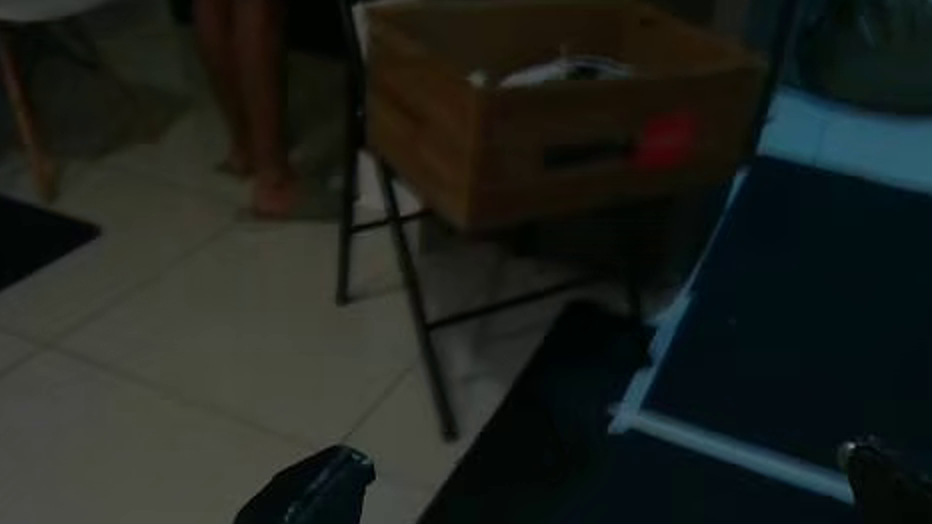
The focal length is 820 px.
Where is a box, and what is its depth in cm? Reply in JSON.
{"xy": [497, 157], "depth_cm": 92.5}
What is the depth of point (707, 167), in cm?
112.8
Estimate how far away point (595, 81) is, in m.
0.935
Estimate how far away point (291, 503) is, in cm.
8.8
